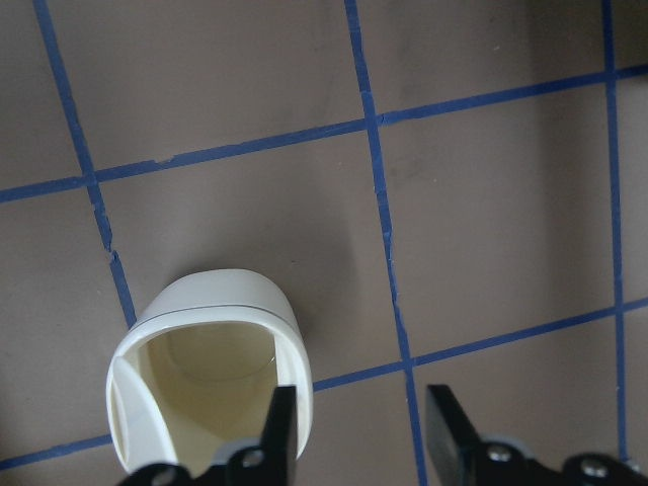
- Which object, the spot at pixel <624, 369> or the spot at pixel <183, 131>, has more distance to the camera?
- I think the spot at pixel <624, 369>.
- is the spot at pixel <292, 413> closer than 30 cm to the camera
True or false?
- true
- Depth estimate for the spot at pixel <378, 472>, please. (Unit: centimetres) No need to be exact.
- The spot at pixel <378, 472> sits about 49 cm away.
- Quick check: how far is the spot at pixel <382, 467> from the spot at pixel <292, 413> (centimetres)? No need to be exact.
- The distance is about 41 cm.
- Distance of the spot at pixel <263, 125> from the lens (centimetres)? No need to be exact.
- Maybe 40 cm.
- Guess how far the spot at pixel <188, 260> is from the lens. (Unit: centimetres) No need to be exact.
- About 42 cm from the camera.
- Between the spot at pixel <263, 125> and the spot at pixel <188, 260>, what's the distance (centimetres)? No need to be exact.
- About 14 cm, straight-line.
